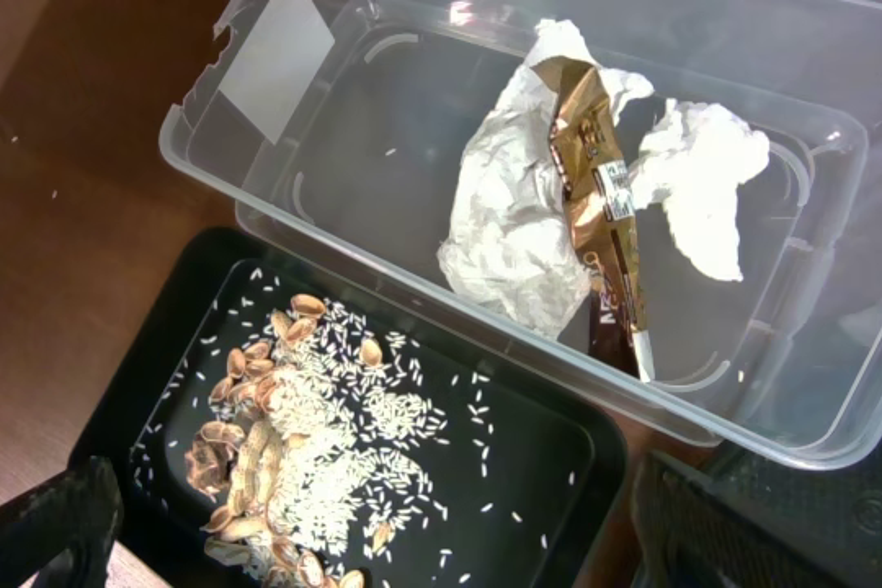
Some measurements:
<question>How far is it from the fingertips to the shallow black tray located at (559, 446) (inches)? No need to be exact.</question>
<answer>~8in</answer>
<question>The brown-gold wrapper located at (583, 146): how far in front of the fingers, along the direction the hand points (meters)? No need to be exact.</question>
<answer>~0.21m</answer>
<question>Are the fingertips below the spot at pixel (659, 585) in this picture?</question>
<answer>no</answer>
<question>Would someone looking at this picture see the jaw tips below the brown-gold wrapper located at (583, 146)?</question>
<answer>yes</answer>
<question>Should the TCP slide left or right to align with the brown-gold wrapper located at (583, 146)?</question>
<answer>right</answer>
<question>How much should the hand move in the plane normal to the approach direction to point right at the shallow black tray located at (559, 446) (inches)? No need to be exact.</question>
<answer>4in right / 5in down</answer>
